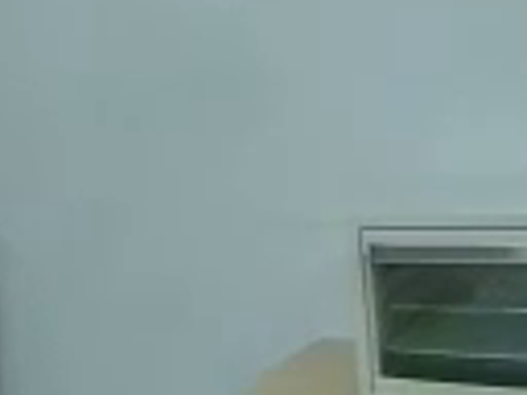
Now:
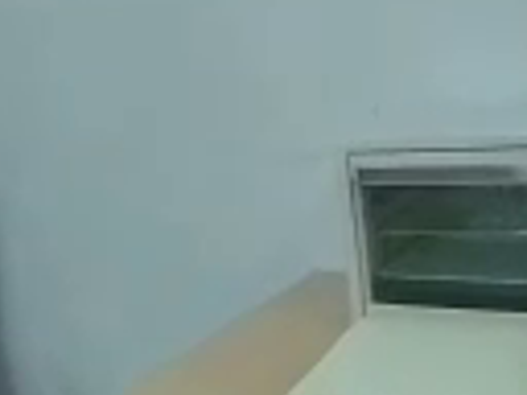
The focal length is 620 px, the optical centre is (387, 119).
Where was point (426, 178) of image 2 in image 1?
[433, 257]
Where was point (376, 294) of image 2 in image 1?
[384, 367]
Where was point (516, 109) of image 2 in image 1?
[523, 183]
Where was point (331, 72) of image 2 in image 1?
[340, 142]
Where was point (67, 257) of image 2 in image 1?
[68, 314]
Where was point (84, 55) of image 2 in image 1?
[93, 114]
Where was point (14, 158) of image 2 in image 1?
[18, 212]
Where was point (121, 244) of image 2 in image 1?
[123, 304]
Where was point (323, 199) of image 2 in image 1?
[332, 268]
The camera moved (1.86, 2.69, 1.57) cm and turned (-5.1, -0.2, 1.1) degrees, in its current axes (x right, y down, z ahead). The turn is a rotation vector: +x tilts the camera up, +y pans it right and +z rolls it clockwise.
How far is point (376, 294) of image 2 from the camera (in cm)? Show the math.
In image 1: (384, 367)
Lens distortion: too large to triangulate
Depth by eye ≈ 77.1 cm
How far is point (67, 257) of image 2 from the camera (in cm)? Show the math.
In image 1: (68, 314)
Lens distortion: too large to triangulate
Depth by eye ≈ 137.7 cm
